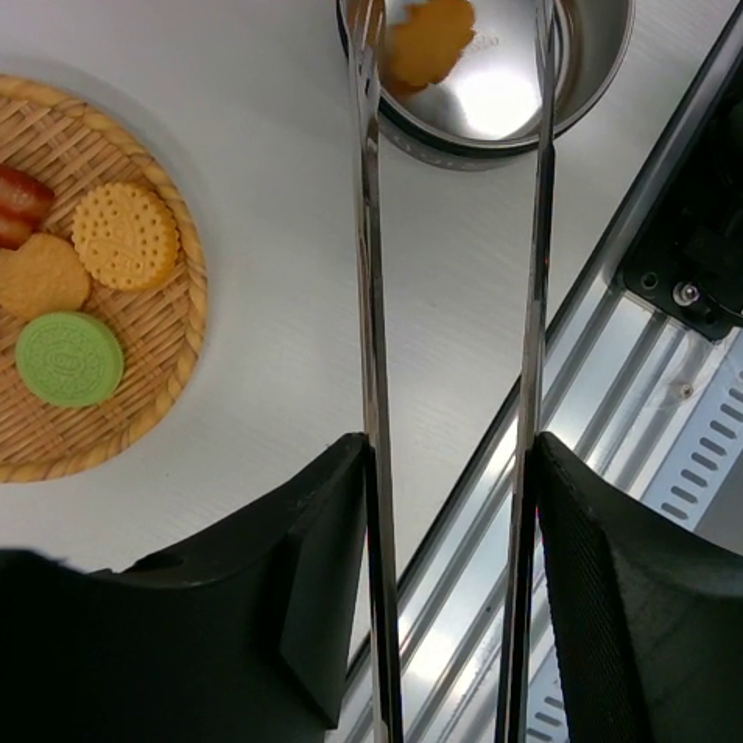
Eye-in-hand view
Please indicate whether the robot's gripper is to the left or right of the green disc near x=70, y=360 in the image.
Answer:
Right.
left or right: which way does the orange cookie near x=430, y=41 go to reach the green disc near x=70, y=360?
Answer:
Left.
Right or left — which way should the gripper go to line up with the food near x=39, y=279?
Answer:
Left.
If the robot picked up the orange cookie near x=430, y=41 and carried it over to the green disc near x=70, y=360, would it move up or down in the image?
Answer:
Down.
